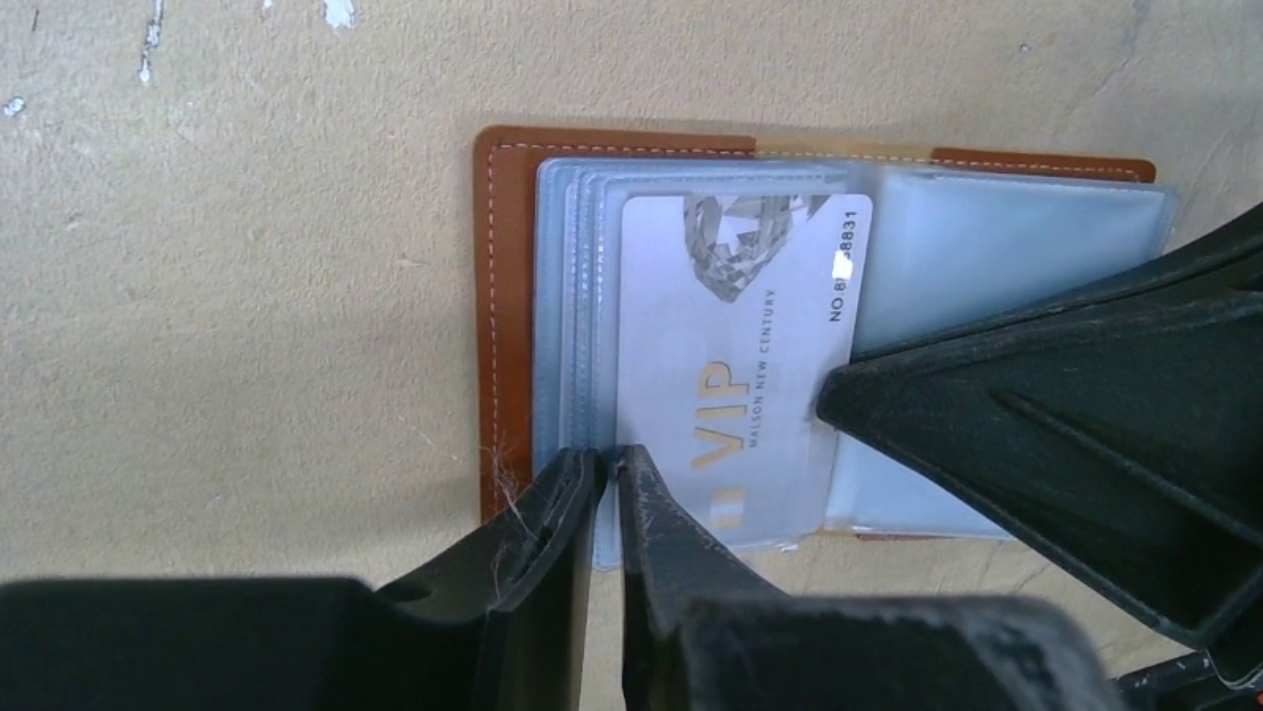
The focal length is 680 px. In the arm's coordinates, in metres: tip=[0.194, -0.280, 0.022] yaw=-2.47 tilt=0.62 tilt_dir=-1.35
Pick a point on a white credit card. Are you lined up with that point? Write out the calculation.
White credit card: at (739, 261)
Going straight down, the gripper lands at: (591, 438)
Error right in the picture ~ 0.029 m
Error up in the picture ~ 0.043 m
Picture right, in the arm's axes = (cos(yaw), sin(yaw)) = (cos(-2.47), sin(-2.47)) = (-0.783, -0.622)
Picture up, in the arm's axes = (-sin(yaw), cos(yaw)) = (0.622, -0.783)
Move = error right * picture right + error up * picture up = 0.029 * (-0.783, -0.622) + 0.043 * (0.622, -0.783) = (0.004, -0.052) m
New position = tip + move = (0.194, -0.280) + (0.004, -0.052) = (0.198, -0.332) m
Distance to move = sqrt(0.004**2 + (-0.052)**2) = 0.052 m
Lined up (within 0.02 m)? 0.052 >= 0.02, so no
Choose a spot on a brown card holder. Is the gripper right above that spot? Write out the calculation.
Brown card holder: at (510, 150)
Going straight down, the gripper lands at: (591, 438)
Error right in the picture ~ -0.016 m
Error up in the picture ~ 0.065 m
Picture right, in the arm's axes = (cos(yaw), sin(yaw)) = (cos(-2.47), sin(-2.47)) = (-0.783, -0.622)
Picture up, in the arm's axes = (-sin(yaw), cos(yaw)) = (0.622, -0.783)
Move = error right * picture right + error up * picture up = -0.016 * (-0.783, -0.622) + 0.065 * (0.622, -0.783) = (0.053, -0.041) m
New position = tip + move = (0.194, -0.280) + (0.053, -0.041) = (0.247, -0.321) m
Distance to move = sqrt(0.053**2 + (-0.041)**2) = 0.067 m
Lined up (within 0.02 m)? 0.067 >= 0.02, so no
